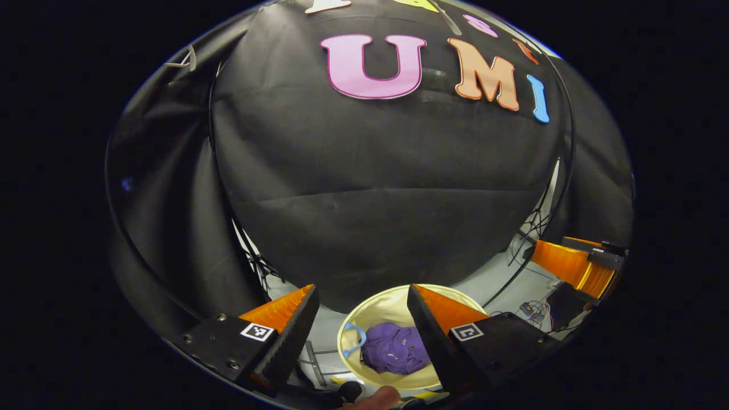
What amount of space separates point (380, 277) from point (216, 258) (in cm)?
60.8

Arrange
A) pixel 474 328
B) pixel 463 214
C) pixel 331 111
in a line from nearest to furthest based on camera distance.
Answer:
pixel 474 328, pixel 331 111, pixel 463 214

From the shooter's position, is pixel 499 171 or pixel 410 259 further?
pixel 410 259

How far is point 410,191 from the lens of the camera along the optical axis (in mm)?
550

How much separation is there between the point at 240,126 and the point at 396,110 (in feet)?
1.409

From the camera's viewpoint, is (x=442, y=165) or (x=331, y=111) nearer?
(x=331, y=111)

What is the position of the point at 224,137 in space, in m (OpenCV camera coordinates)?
(-0.395, -0.230, 0.358)

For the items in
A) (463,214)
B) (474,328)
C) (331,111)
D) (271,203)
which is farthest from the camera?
(463,214)

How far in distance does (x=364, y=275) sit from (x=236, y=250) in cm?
48.8

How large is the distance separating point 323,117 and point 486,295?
1.442 m

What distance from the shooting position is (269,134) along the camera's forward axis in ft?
1.288

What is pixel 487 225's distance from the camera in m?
0.597

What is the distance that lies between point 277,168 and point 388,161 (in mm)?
310

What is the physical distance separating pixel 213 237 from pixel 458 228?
0.811 m

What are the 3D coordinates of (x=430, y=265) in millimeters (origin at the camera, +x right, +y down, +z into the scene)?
(285, 272, 716)

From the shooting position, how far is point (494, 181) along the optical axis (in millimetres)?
520

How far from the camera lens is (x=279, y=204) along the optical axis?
1.651 feet

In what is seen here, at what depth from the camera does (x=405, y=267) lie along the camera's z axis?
70.0 centimetres

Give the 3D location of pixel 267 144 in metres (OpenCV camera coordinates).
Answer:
(-0.257, -0.195, 0.408)

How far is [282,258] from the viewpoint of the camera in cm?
61.2

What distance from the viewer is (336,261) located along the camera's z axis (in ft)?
2.096

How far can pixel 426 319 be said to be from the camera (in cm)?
8.7

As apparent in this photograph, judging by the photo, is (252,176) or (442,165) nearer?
(252,176)
